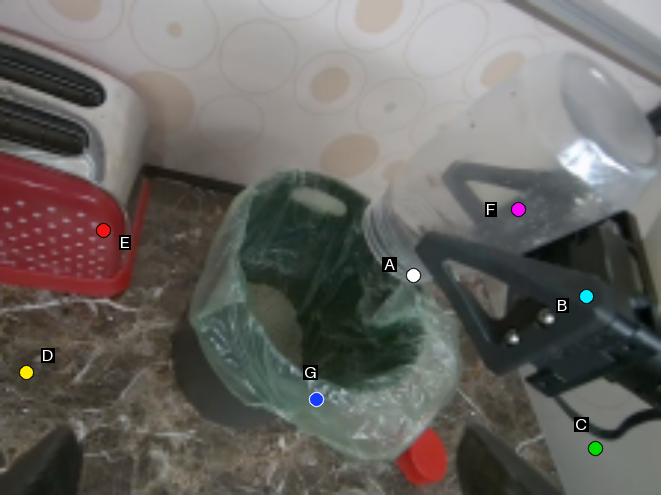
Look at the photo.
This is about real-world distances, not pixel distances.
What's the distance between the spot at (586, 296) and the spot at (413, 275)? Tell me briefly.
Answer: ~3.4 inches
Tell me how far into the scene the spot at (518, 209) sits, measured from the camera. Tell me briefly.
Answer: About 7.3 inches.
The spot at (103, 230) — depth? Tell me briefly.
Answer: Depth: 13.2 inches.
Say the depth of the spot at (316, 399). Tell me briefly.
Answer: Estimated at 10.7 inches.
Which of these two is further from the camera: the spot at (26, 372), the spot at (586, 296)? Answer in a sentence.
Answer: The spot at (26, 372) is farther.
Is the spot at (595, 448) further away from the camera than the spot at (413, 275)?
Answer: Yes
